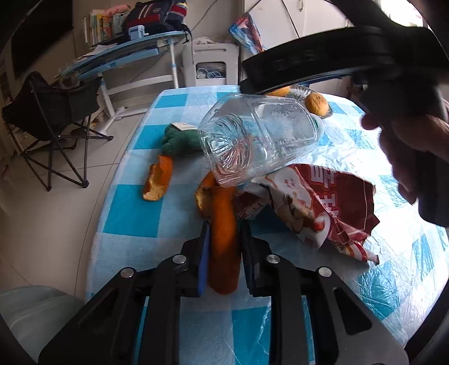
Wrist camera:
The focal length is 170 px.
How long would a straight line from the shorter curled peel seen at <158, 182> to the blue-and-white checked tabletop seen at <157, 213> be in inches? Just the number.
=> 1.1
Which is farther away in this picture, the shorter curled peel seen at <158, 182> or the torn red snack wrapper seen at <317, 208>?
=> shorter curled peel
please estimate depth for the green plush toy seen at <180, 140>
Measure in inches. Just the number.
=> 6.3
